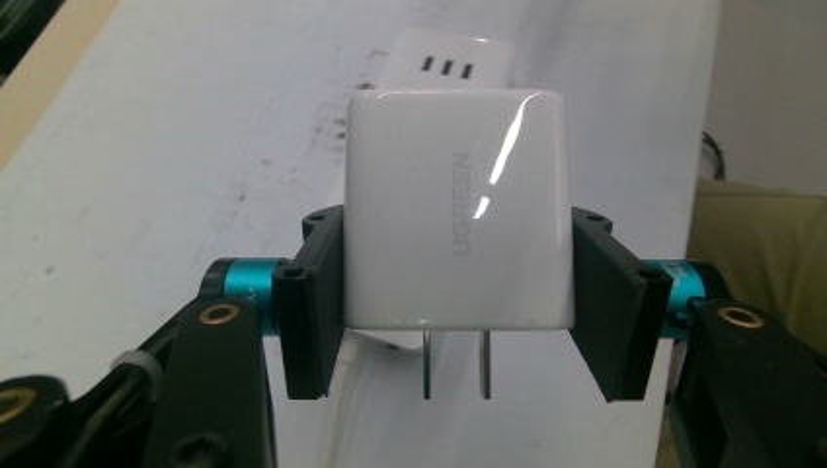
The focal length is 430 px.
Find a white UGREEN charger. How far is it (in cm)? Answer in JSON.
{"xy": [457, 207], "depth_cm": 9.2}
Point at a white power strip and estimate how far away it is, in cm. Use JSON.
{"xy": [437, 61], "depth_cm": 29.3}
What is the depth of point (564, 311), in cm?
8.9
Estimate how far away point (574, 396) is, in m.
0.238
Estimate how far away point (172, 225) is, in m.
0.304
